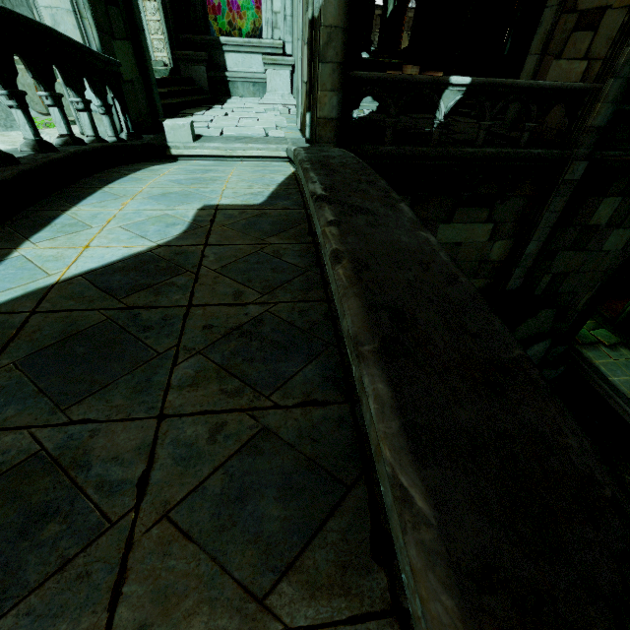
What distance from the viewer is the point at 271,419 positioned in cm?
149

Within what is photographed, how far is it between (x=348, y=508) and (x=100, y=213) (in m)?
3.29

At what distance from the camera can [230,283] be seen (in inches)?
87.4

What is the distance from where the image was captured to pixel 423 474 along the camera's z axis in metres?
1.03

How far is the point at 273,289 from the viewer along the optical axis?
2.19 meters

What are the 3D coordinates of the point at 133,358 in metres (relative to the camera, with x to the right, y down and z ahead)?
(-0.98, 0.24, 1.70)

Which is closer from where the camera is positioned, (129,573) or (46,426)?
(129,573)

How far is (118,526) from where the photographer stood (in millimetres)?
1160

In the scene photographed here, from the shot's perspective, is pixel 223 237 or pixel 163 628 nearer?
pixel 163 628

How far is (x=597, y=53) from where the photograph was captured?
6.36 meters

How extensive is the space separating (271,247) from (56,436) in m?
1.82

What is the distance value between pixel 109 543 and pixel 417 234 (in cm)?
228

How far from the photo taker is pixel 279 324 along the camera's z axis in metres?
1.95

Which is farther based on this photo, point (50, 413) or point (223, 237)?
point (223, 237)

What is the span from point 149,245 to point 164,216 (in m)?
0.60

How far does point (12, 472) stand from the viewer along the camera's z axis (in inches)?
50.1

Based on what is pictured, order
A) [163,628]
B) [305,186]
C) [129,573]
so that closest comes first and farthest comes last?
[163,628]
[129,573]
[305,186]

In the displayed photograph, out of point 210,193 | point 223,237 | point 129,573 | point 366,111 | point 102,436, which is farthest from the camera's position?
point 366,111

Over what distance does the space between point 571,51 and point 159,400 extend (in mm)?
10360

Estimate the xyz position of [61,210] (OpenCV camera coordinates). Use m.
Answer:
(-2.43, -1.00, 3.02)

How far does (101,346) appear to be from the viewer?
5.75 feet

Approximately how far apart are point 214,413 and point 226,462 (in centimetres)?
24

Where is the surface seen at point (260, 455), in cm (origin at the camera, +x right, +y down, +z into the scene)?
(-24, 61, 137)
